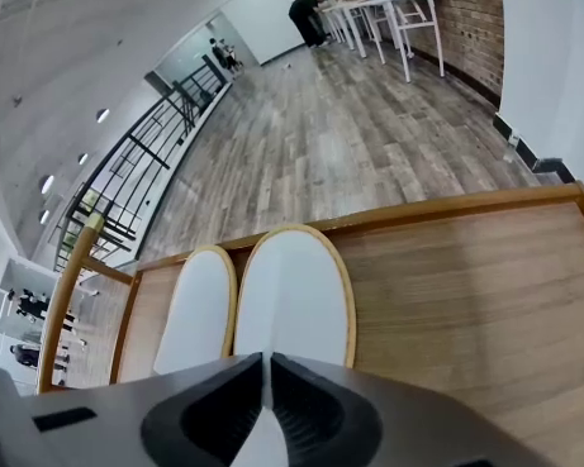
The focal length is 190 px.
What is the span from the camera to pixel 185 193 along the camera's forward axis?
7.010 ft

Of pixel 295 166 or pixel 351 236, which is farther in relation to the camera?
pixel 295 166

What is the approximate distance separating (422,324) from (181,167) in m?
3.46

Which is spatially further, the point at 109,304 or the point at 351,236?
the point at 109,304

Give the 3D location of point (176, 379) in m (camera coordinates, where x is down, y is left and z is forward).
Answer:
(0.064, 0.050, 0.061)

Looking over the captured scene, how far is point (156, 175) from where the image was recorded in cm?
264.8

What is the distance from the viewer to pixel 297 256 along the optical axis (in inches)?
5.72

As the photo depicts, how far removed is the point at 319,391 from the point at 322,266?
8.5 cm

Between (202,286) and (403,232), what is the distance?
20.5 cm

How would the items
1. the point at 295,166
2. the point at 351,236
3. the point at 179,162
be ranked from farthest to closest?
the point at 179,162, the point at 295,166, the point at 351,236

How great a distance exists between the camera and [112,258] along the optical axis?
2.23 metres

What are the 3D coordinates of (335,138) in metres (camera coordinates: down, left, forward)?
(-0.706, -0.325, 1.382)

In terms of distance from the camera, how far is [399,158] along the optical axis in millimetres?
1039

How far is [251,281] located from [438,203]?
166 millimetres

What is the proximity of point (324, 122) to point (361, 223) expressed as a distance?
1.72 m

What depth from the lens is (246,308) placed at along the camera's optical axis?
14.1cm

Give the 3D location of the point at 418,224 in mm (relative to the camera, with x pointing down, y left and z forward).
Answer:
(-10, -105, 148)

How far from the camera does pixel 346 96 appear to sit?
167.6cm

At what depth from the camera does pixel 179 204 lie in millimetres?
2062

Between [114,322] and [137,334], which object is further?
[114,322]

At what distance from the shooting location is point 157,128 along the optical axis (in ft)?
9.67

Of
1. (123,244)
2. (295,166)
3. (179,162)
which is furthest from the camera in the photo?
(179,162)
